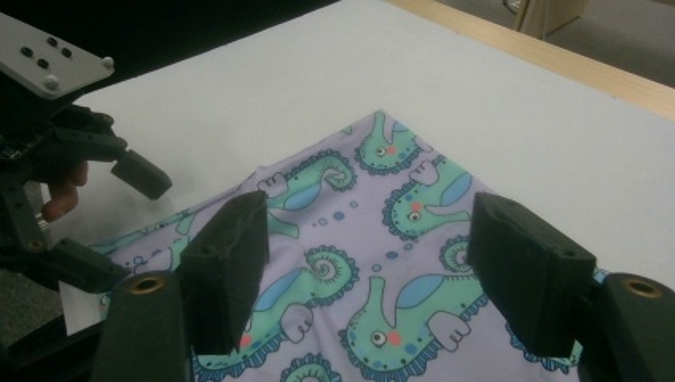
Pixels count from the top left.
Prompt: What's the range from the camera to the point at (159, 260)?
Response: Approx. 25.5 cm

Prompt: Who is nearer to the camera, the point at (58, 155) or the point at (249, 62)?
Response: The point at (58, 155)

Prompt: Out of the point at (183, 38) and the point at (497, 107), which one is the farther away?
Response: The point at (183, 38)

Prompt: I need the actual distance from the point at (421, 333) to the point at (80, 226), not the on-screen one.
Response: Approx. 27.9 cm

Prompt: So how far away from us is the point at (80, 226) in this picture?
Response: Approx. 28.4 cm

Prompt: Please verify whether the lens is less than 30 cm from the point at (421, 333).
Response: Yes

Prompt: How far is the point at (159, 260) from the point at (58, 155)?
Response: Approx. 9.5 cm

